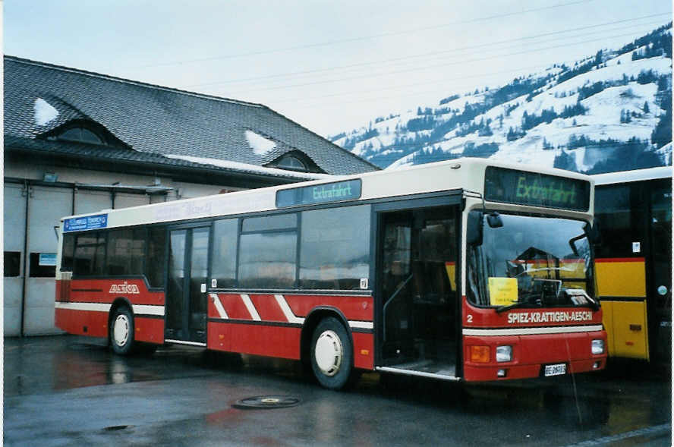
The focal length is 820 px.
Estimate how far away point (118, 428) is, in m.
8.031
